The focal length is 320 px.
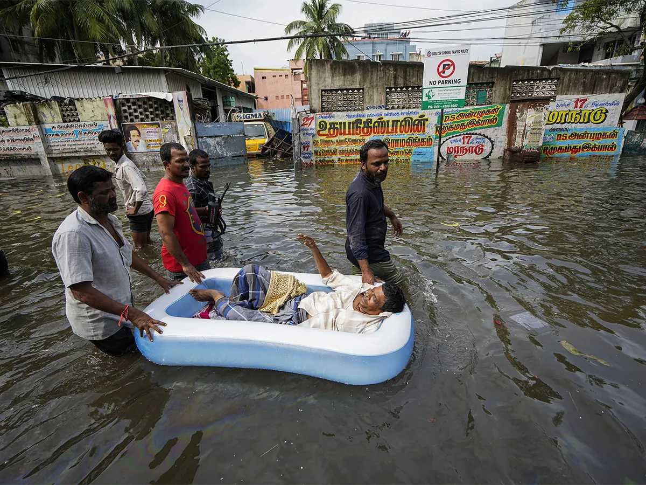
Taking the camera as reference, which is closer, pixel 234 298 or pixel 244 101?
pixel 234 298

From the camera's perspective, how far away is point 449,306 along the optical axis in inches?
142

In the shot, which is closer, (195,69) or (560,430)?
(560,430)

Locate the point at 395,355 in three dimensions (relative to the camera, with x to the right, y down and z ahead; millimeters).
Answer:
(547, 846, 2418)

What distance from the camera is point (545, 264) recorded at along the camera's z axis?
439cm

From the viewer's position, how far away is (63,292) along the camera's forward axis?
4219mm

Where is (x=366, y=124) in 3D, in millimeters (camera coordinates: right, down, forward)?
(1912, -5214, 14219)

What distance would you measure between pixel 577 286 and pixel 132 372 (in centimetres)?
481

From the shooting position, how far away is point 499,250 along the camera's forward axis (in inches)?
194

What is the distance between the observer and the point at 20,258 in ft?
17.5

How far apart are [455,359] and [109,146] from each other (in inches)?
190

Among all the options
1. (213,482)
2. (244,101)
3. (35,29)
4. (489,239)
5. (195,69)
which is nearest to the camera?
(213,482)

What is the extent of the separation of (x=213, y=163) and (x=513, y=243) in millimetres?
13812

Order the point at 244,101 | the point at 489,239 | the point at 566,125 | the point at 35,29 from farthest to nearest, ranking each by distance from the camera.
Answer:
the point at 244,101 → the point at 35,29 → the point at 566,125 → the point at 489,239

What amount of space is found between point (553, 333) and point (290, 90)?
42478 millimetres

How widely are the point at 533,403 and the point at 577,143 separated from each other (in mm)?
16291

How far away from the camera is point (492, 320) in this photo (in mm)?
3330

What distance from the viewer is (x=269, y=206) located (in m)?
8.11

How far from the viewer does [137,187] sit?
4.73m

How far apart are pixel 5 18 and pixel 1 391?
2359cm

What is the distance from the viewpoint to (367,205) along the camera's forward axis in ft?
10.0

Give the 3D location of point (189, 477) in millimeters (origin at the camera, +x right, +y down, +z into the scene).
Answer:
(-795, 1402, 1923)

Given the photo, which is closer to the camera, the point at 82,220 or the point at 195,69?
the point at 82,220
